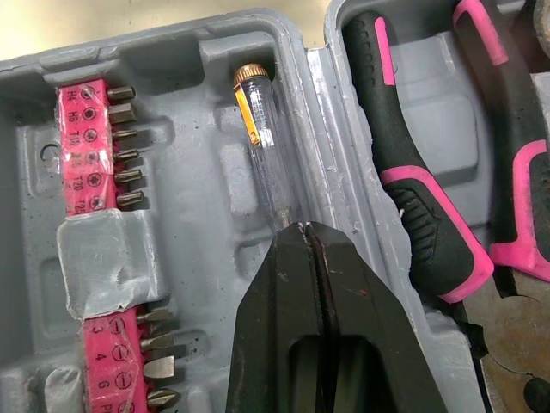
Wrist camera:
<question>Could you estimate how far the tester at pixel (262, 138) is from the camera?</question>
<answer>Approximately 11.2 cm.</answer>
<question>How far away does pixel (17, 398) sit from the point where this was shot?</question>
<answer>Approximately 10.0 cm.</answer>
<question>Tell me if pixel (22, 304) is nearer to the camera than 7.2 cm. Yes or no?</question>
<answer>No.</answer>
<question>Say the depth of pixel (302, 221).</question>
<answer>Approximately 10.7 cm.</answer>
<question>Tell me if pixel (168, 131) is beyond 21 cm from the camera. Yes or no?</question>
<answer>No.</answer>
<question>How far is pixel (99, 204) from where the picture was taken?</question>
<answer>Approximately 10.7 cm.</answer>
